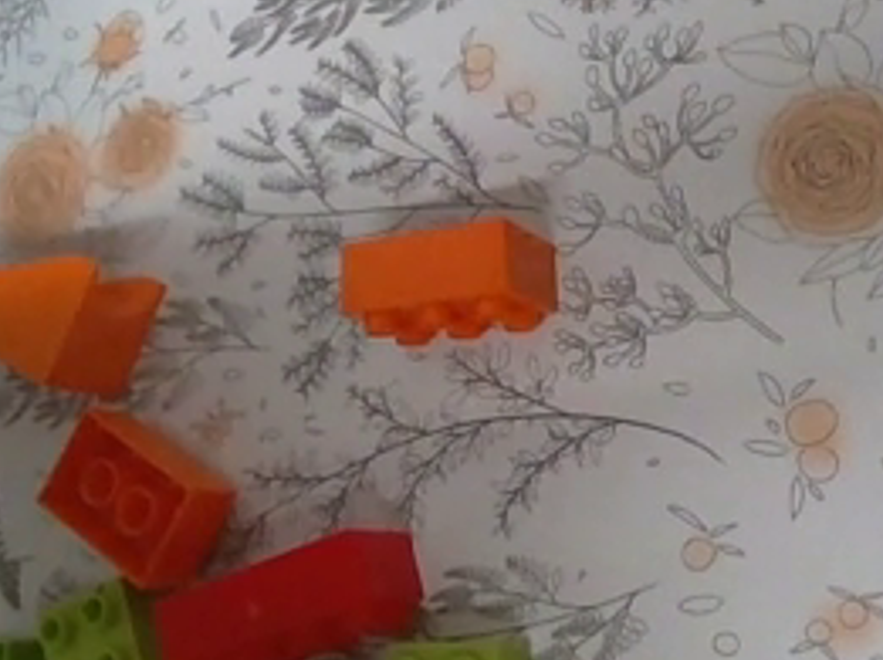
If the robot picked up the red lego near 299,607, would it need to carry it left or right to reach the small orange lego near 475,279?

right

Please say whether the red lego near 299,607 is narrow enough for gripper fingers that open to 0.068 meters. Return a boolean.

true

Taking the red lego near 299,607 as the starting point, is the small orange lego near 475,279 up or down in the frame?

up

